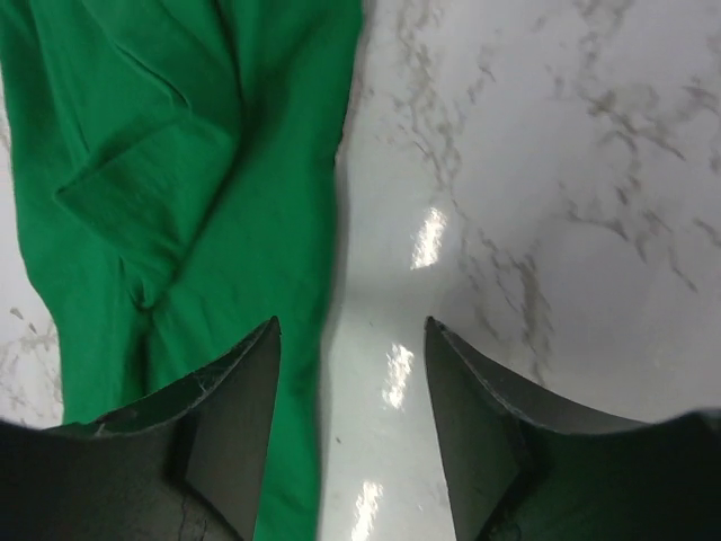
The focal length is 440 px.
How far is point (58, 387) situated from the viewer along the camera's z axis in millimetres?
295

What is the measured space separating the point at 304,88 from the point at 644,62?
0.10 m

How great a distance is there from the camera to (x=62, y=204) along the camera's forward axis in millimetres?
158

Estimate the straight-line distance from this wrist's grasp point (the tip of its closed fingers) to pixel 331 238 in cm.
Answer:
3.6

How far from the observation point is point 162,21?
0.482 ft

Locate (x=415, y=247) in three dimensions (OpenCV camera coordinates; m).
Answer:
(0.019, -0.008, 0.150)

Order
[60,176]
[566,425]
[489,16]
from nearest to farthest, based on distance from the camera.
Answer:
[566,425], [489,16], [60,176]

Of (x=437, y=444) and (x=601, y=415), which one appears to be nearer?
(x=601, y=415)

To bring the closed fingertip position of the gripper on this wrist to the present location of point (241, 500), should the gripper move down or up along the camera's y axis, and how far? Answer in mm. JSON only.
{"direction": "down", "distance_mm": 31}

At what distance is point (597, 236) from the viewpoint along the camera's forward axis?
123mm

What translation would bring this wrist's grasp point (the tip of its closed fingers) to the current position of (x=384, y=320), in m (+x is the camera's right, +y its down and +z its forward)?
(0.012, -0.003, 0.012)

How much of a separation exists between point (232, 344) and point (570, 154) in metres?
0.15

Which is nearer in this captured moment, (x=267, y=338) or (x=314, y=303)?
(x=267, y=338)

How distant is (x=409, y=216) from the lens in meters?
0.15

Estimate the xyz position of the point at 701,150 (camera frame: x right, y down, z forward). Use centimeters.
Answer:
(8.5, -3.0, 10.8)

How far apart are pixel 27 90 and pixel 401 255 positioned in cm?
20.3

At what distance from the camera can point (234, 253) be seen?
18.0 centimetres

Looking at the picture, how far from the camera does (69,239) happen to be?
0.724 feet

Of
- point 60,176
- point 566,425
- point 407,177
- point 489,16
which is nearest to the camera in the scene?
point 566,425

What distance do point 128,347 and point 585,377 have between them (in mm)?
193

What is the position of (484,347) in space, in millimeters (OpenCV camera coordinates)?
(42, 25, 145)

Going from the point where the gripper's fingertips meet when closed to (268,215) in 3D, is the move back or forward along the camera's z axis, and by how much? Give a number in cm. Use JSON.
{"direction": "forward", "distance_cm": 2.0}

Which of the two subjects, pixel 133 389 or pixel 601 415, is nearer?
pixel 601 415

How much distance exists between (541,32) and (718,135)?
0.05 m

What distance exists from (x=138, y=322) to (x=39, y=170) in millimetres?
92

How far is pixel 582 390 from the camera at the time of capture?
13.2cm

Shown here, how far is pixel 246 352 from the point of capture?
0.11 metres
